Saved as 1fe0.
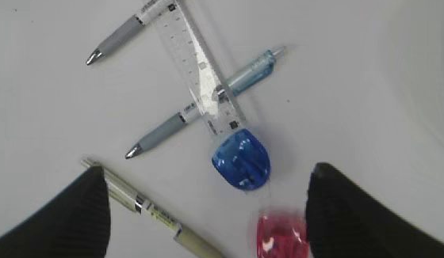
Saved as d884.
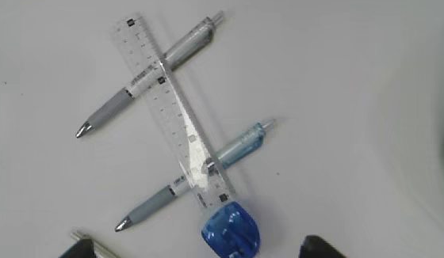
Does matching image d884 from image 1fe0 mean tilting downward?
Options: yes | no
no
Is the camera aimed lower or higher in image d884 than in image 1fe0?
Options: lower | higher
higher
